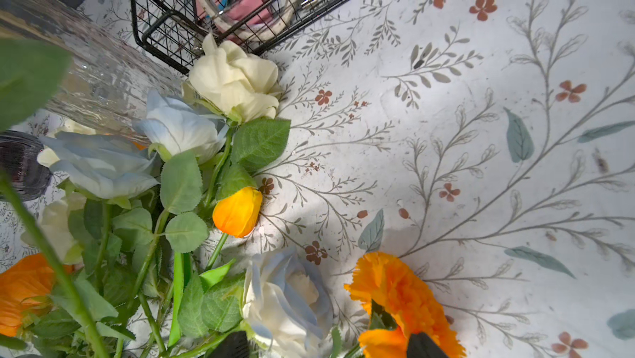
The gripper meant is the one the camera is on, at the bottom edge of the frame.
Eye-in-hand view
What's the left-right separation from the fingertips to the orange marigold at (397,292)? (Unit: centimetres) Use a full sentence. To line the gripper up with the orange marigold at (397,292), it needs to move 3.8 cm right.
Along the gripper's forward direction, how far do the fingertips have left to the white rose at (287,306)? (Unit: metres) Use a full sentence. The approach-axis offset between the TCP and the white rose at (287,306) is 0.047 m.
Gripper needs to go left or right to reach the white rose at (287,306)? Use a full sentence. In the photo, the white rose at (287,306) is found to the left of the gripper.
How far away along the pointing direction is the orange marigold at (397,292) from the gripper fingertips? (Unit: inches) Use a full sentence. The gripper's remaining advance to be level with the orange marigold at (397,292) is 1.5 in.
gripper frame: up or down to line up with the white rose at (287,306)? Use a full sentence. For pointing at the white rose at (287,306), the required vertical shift in the gripper's frame is down.
